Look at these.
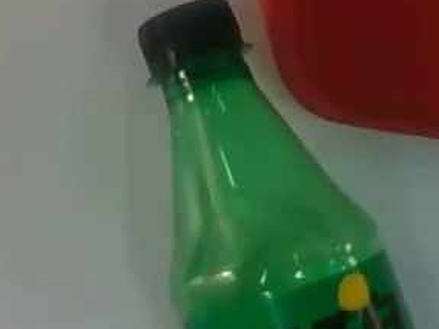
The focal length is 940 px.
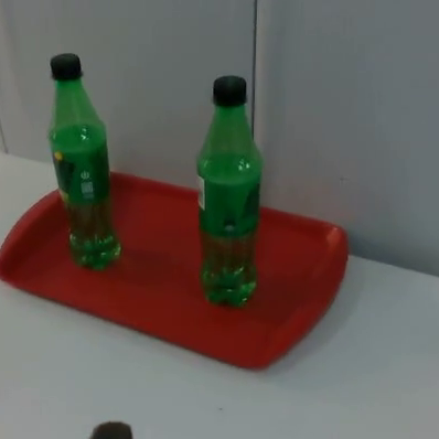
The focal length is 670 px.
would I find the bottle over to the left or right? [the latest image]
Left
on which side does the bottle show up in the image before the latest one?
Right
